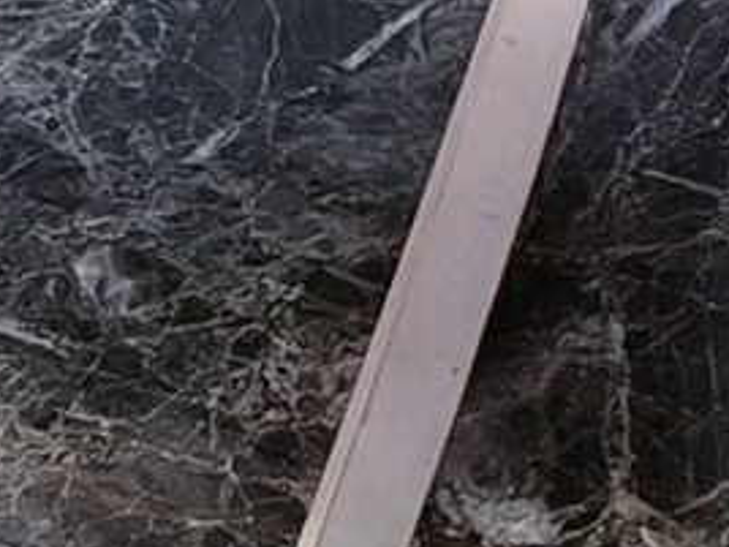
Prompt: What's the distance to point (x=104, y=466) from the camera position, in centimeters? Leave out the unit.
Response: 18.8

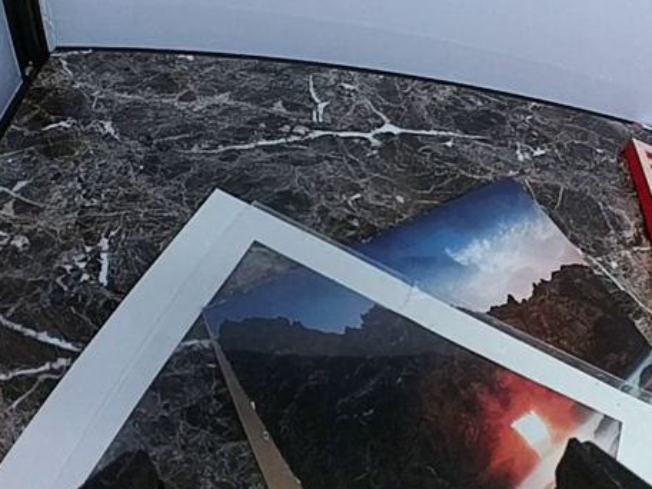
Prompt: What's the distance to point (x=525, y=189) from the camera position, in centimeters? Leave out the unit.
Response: 43.1

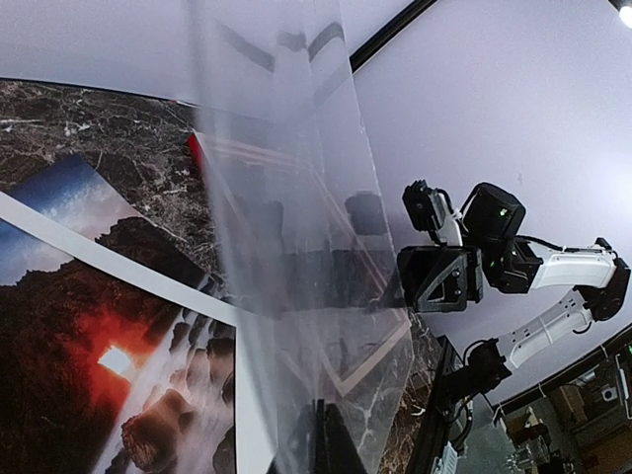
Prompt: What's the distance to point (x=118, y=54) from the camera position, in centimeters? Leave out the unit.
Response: 39.9

